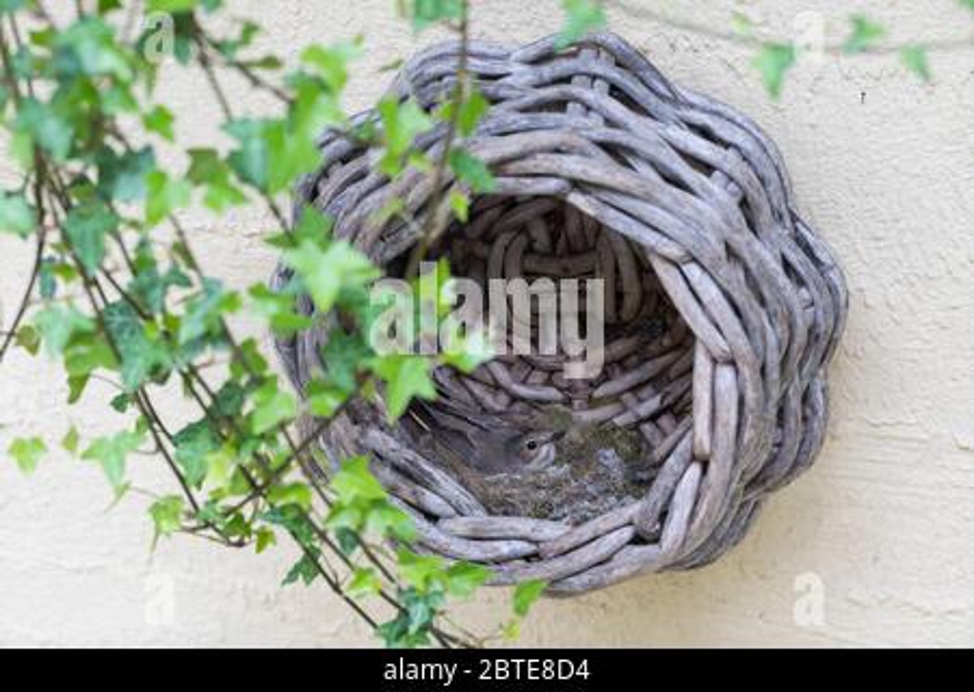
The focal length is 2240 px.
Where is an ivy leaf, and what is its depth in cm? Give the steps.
Pixel: (330, 269)
Edge pixels: (284, 260), (379, 273)
Apparent size = √((379 - 284)² + (273 - 260)²) = 96 px
Physical size ≈ 4.4 cm
Depth = focal length · physical size / apparent size = 2240 · 4.4 / 96 = 102.7 cm
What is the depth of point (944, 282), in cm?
136.8
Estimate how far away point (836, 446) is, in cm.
140.2
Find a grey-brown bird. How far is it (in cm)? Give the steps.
Pixel: (488, 437)
Edge pixels: (414, 418), (557, 455)
Apparent size = √((557 - 414)² + (455 - 418)²) = 148 px
Physical size ≈ 9.2 cm
Depth = focal length · physical size / apparent size = 2240 · 9.2 / 148 = 139.2 cm
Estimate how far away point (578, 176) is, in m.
1.22
